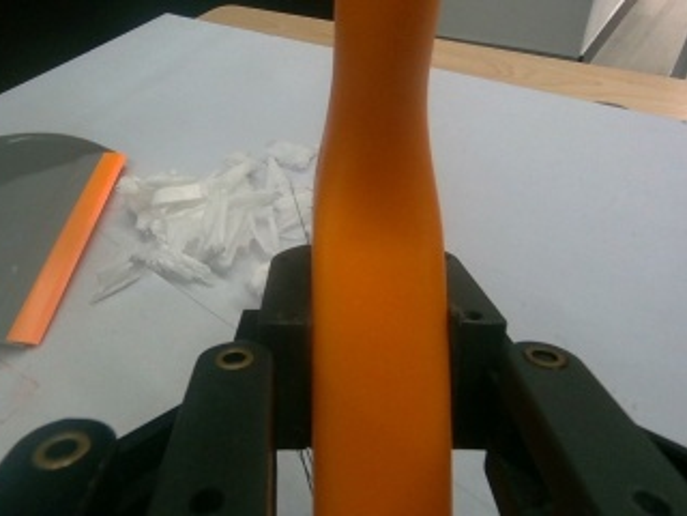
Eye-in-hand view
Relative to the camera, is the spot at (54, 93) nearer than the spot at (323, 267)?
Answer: No
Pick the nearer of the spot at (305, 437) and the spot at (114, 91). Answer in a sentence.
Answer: Of the spot at (305, 437) and the spot at (114, 91), the shallower in depth is the spot at (305, 437).
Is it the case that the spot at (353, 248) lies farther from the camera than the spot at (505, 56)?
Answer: No
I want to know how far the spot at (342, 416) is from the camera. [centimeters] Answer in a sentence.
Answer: The estimated depth of the spot at (342, 416) from the camera is 7.3 cm.
